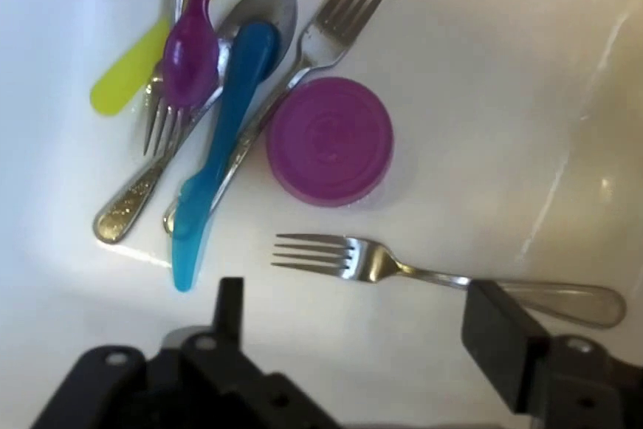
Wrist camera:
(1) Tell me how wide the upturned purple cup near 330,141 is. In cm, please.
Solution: 6.0 cm.
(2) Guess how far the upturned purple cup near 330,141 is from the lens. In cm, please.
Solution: 25.2 cm.
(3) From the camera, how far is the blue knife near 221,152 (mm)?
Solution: 337 mm.
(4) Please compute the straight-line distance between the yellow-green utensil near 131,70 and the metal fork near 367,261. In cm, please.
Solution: 18.9 cm.
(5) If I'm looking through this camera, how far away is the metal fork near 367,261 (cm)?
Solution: 33.6 cm.
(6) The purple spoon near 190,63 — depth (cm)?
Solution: 32.1 cm.
